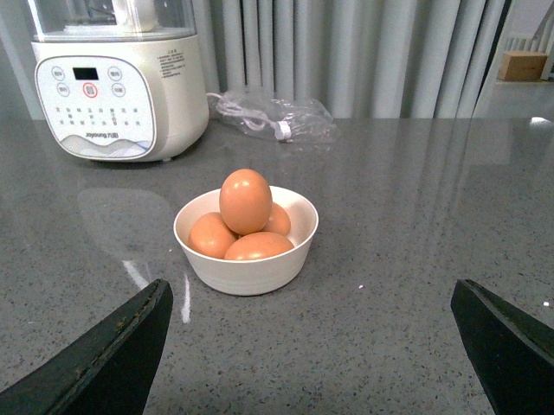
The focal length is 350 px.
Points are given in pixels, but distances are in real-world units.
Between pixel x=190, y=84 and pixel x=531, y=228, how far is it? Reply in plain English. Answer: Just about 454 millimeters.
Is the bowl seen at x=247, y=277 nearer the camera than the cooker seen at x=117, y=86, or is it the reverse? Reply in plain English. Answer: That's the bowl.
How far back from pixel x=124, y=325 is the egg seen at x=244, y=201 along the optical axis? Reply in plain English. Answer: About 185 millimeters further away.
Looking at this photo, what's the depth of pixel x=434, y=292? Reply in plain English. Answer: I'd estimate 275 millimeters.
